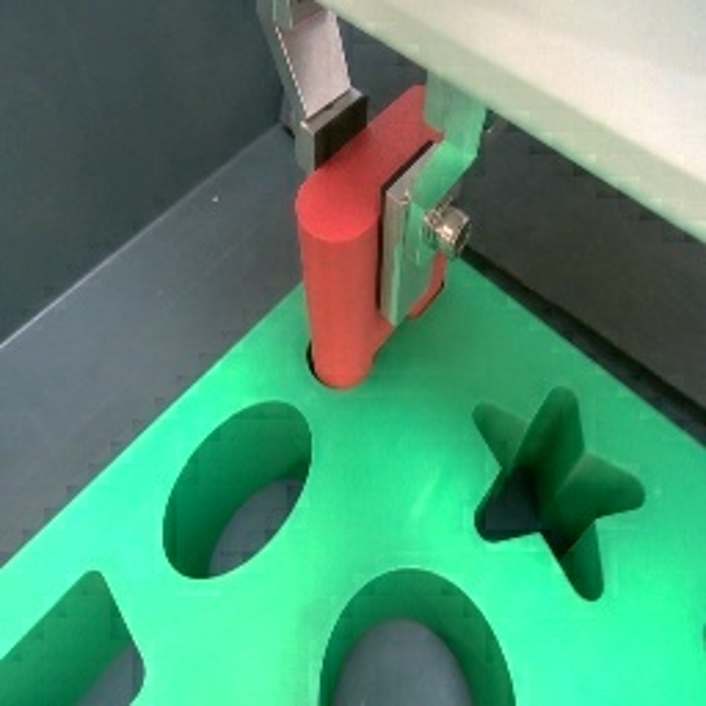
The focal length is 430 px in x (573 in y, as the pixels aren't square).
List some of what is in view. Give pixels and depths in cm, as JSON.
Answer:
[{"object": "star", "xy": [550, 483], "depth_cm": 17.2}]

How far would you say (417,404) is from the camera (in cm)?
15.6

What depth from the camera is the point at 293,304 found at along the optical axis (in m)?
0.18

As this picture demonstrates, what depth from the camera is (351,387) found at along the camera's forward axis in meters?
0.16

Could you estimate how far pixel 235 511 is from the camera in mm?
188

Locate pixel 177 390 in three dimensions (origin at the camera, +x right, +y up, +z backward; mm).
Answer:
(-87, -15, -223)

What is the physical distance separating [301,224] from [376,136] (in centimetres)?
3.4

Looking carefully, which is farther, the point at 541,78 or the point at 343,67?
the point at 343,67

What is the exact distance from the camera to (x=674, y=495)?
0.14 m

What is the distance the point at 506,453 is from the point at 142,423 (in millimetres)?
171

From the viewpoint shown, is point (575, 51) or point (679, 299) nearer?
point (575, 51)

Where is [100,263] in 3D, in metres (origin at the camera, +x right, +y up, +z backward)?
(-0.153, 0.042, -0.268)

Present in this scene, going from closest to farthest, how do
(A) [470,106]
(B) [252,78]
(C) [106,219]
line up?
(A) [470,106] < (C) [106,219] < (B) [252,78]

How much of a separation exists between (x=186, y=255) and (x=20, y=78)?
0.10m

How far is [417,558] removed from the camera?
131 mm

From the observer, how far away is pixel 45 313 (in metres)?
0.25

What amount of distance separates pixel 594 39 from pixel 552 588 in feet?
0.36

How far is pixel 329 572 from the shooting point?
0.13 m
